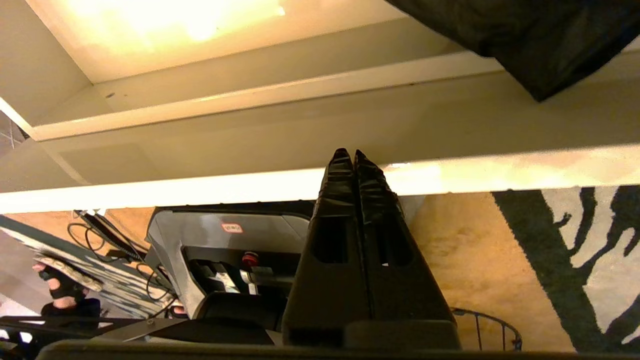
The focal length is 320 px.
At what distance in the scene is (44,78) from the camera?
0.811 ft

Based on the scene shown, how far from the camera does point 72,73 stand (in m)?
0.262

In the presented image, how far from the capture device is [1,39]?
22.5 centimetres
